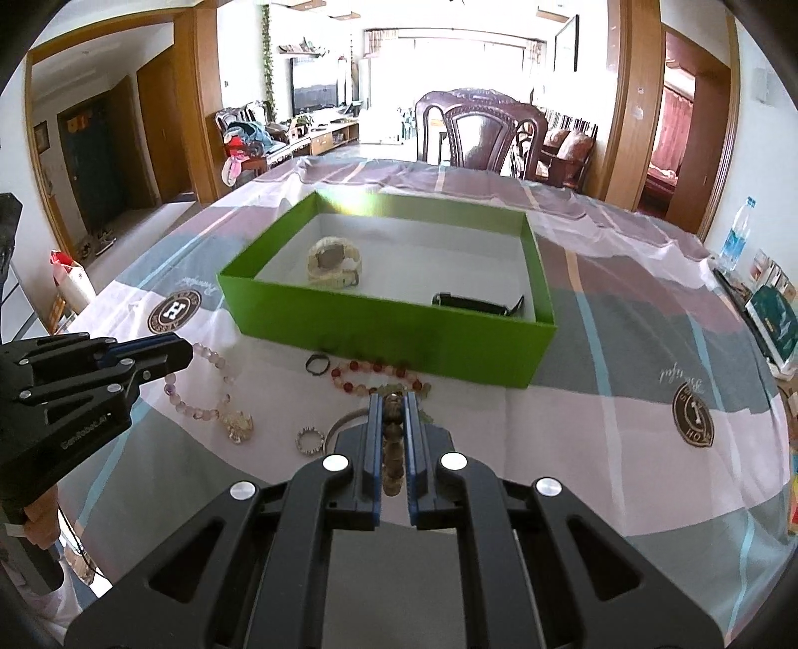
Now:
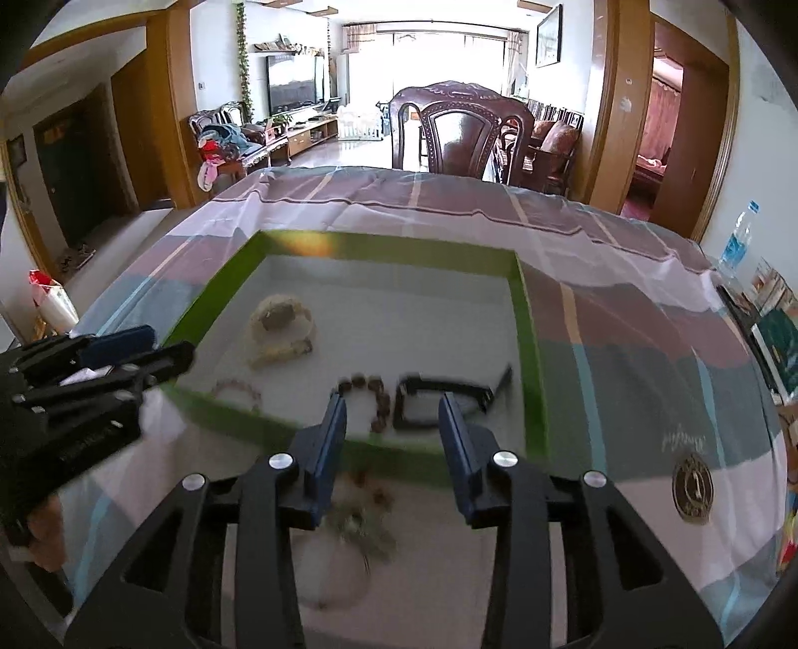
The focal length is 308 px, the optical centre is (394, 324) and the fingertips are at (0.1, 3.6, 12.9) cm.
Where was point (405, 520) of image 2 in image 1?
[440, 405]
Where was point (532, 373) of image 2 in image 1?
[543, 300]
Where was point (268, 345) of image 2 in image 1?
[321, 274]
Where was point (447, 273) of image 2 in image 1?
[470, 229]
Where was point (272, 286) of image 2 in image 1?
[322, 235]
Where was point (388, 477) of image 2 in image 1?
[424, 372]
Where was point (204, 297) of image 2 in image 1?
[258, 243]
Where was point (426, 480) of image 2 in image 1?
[457, 376]
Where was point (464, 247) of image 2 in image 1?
[485, 209]
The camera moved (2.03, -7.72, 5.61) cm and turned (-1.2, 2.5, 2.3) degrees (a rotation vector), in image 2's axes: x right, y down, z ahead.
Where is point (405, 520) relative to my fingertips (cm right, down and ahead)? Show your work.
Same point in image 1: (440, 405)
Lens distortion: too large to triangulate
Depth ≈ 17.8 cm
Right of the camera ≈ 0.7 cm
Down from the camera ≈ 13.3 cm
From the fingertips = (right, down, depth) − fingertips = (0.7, 13.3, 17.8) − (0.1, 3.6, 12.9) = (0.6, 9.7, 4.9) cm
Between the fingers? no
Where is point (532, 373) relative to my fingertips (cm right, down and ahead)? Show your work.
Same point in image 1: (543, 300)
Lens distortion: too large to triangulate
Depth ≈ 18.8 cm
Right of the camera ≈ 9.1 cm
Down from the camera ≈ 3.2 cm
From the fingertips = (right, down, depth) − fingertips = (9.1, 3.2, 18.8) − (0.1, 3.6, 12.9) = (9.0, -0.4, 5.9) cm
Between the fingers? no
